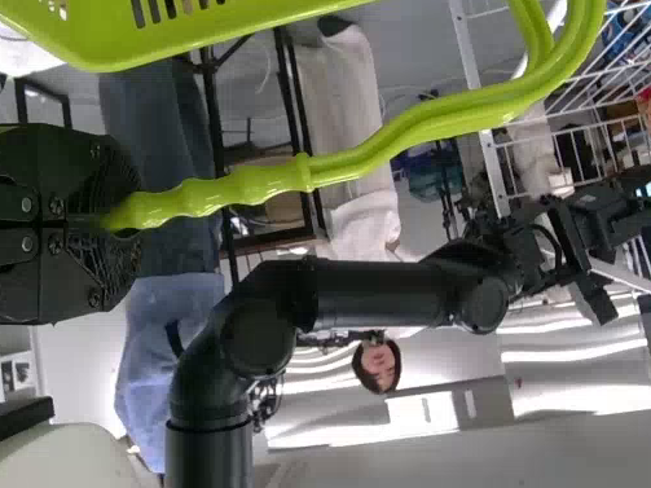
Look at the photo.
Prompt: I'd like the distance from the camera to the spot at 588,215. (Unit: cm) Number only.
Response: 60.3

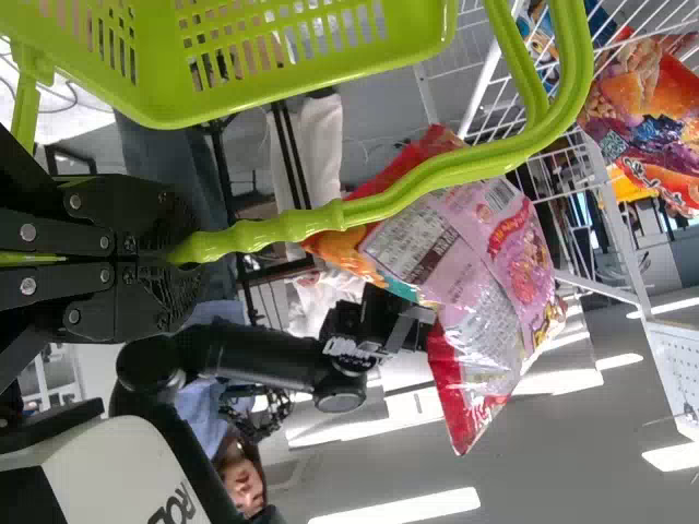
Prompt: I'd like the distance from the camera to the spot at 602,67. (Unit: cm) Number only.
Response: 47.6

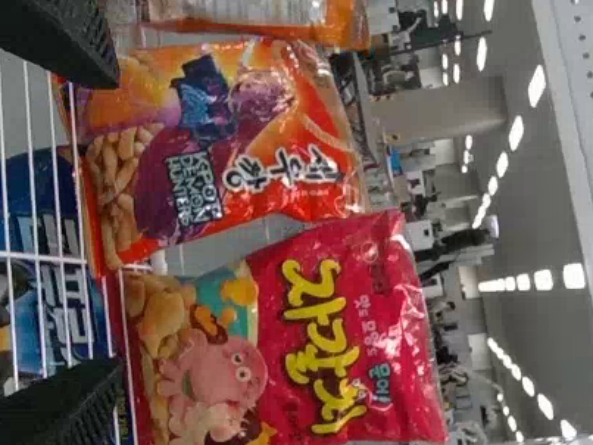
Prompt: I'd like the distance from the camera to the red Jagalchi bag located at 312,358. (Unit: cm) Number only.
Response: 41.1

